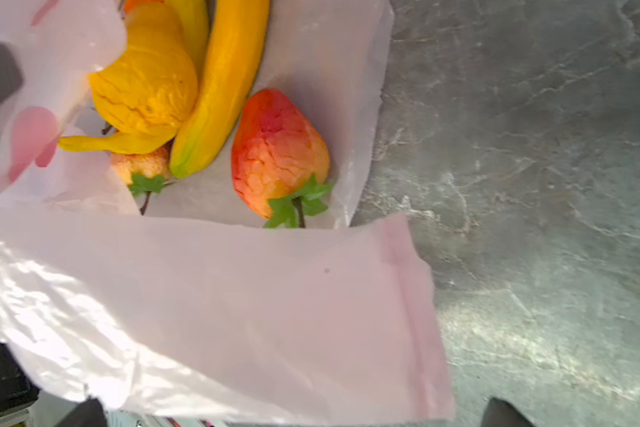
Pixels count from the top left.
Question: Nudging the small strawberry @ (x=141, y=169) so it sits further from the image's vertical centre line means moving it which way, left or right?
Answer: left

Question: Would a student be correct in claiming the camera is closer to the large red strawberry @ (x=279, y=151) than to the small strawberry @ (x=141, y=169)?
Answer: yes

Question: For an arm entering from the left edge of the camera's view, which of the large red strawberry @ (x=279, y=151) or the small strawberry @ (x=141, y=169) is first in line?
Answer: the small strawberry

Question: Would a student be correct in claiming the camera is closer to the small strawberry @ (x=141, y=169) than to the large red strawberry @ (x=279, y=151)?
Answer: no

